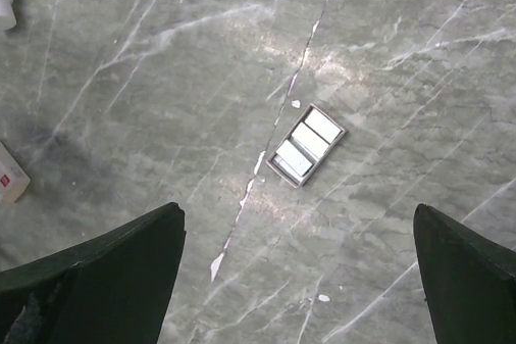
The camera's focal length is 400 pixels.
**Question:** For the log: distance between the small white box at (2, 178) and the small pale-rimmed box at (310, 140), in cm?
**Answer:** Roughly 27.4 cm.

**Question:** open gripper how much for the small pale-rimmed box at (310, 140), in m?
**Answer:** 0.032 m or so.

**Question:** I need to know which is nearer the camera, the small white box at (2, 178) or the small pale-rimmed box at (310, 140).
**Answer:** That's the small pale-rimmed box.

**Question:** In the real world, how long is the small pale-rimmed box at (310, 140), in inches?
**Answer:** It measures roughly 2.2 in.

